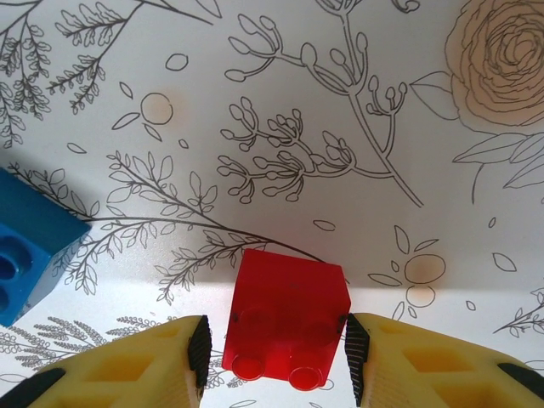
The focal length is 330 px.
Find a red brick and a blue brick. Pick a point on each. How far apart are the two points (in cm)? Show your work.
Red brick: pixel (289, 297), depth ≈ 9.0 cm
Blue brick: pixel (25, 256), depth ≈ 8.7 cm
Difference in the image plane ≈ 7.1 cm
Depth difference = 9.0 - 8.7 = 0.3 cm
Distance = √(difference in the image plane² + depth difference²) = √(7.1² + 0.3²) = 7.1 cm
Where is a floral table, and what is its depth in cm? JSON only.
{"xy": [340, 127], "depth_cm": 9.2}
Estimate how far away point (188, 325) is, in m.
0.082
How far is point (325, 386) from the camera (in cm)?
12.3
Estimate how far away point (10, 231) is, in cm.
8.5
